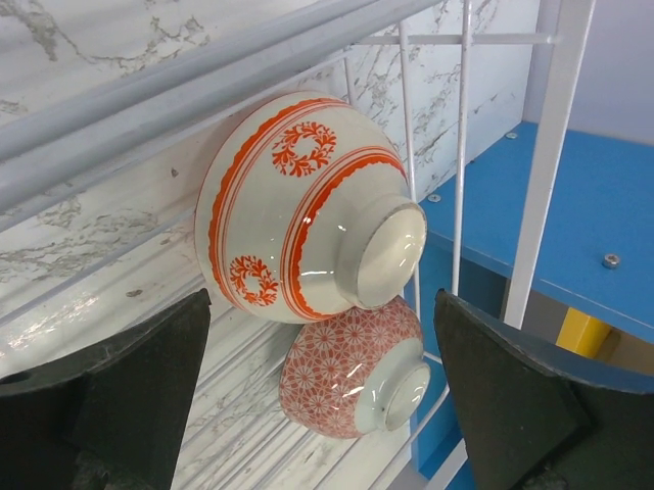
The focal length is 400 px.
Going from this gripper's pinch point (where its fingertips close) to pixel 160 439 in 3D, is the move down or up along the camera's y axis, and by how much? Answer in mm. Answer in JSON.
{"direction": "down", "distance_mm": 31}

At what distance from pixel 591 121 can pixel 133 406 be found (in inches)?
16.69

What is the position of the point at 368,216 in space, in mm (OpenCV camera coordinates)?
(16, -11, 151)

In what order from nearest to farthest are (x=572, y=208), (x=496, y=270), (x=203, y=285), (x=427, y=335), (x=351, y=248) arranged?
(x=351, y=248) → (x=203, y=285) → (x=496, y=270) → (x=572, y=208) → (x=427, y=335)

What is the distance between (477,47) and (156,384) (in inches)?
12.32

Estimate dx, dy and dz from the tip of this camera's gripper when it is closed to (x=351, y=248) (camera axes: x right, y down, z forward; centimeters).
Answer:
(1.2, -2.0, 0.7)

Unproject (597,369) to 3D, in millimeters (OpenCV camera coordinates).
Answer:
(54, 24, 78)

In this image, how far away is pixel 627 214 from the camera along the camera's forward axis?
0.917 ft

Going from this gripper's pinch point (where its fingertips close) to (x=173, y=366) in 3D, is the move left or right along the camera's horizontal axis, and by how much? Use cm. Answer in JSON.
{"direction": "left", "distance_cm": 4.2}

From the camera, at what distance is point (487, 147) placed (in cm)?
37.4

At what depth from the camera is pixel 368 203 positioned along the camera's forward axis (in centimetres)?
15.2

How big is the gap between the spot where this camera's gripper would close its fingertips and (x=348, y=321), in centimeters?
9.2

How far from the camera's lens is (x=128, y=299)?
0.606ft

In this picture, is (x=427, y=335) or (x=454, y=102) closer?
(x=454, y=102)

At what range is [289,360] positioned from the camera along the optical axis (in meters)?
0.239

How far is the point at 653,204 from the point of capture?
284mm

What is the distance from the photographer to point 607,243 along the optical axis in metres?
0.262

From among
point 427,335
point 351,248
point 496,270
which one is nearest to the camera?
point 351,248

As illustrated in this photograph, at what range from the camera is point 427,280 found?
37.4 centimetres

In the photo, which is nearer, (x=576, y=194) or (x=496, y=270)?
(x=496, y=270)

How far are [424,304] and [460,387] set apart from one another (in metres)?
0.276

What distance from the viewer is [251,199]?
0.485ft

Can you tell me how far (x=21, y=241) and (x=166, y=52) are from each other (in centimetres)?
9.0

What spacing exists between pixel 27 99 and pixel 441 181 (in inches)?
11.35

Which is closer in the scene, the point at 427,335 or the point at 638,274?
the point at 638,274

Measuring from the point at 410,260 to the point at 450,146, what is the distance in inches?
7.27

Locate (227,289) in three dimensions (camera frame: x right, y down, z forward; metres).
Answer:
(-0.042, 0.018, 0.170)
